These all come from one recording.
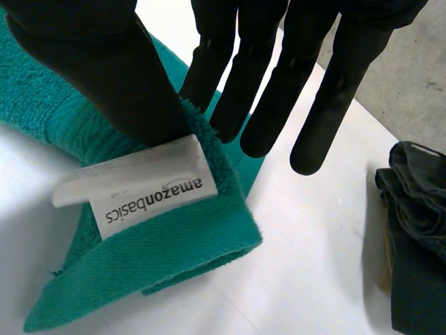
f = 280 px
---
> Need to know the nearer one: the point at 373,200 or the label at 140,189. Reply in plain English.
The label at 140,189 is nearer.
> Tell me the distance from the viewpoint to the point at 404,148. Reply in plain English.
Estimated at 29.8 cm.
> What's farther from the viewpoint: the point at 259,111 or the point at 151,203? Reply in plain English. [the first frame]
It's the point at 259,111.
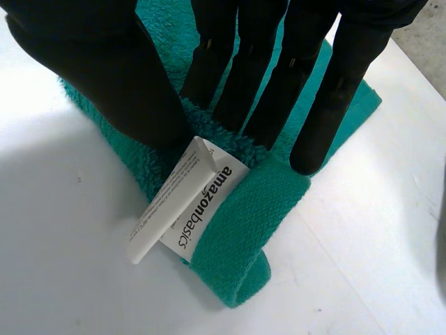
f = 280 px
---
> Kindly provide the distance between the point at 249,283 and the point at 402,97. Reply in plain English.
Approximately 38.4 cm.
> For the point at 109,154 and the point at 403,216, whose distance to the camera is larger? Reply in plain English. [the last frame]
I think the point at 403,216.
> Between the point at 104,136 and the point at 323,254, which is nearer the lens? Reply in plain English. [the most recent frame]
The point at 104,136, I think.
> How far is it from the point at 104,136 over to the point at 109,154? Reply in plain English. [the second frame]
I'd say 0.9 cm.
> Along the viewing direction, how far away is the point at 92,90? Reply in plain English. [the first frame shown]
About 6.5 cm from the camera.
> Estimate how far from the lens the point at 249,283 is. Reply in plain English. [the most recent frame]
Maybe 12.5 cm.
